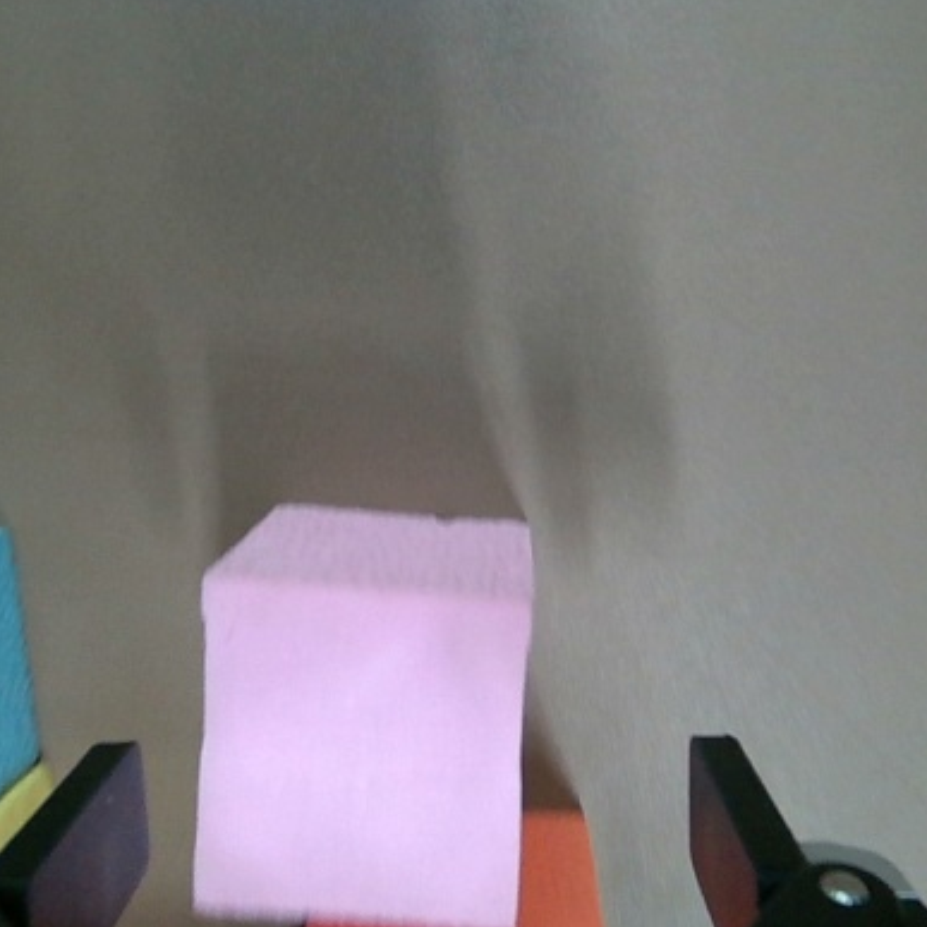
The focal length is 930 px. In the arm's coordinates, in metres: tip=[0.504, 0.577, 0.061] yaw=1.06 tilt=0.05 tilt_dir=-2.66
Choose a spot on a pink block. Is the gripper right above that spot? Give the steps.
Pink block: pixel (360, 789)
Going straight down, the gripper lands at: (420, 746)
Error right in the picture ≈ -0.011 m
Error up in the picture ≈ -0.009 m
Picture right, in the arm's axes = (cos(yaw), sin(yaw)) = (cos(1.06), sin(1.06)) = (0.489, 0.872)
Picture up, in the arm's axes = (-sin(yaw), cos(yaw)) = (-0.872, 0.489)
Move = error right · picture right + error up · picture up = -0.011 · (0.489, 0.872) + (-0.009) · (-0.872, 0.489) = (0.002, -0.014) m
Goal = tip + move = (0.504, 0.577) + (0.002, -0.014) = (0.506, 0.563) m
Distance to move = √(0.002² + (-0.014)²) = 0.014 m
Lined up (within 0.02 m)? 0.014 < 0.02, so yes
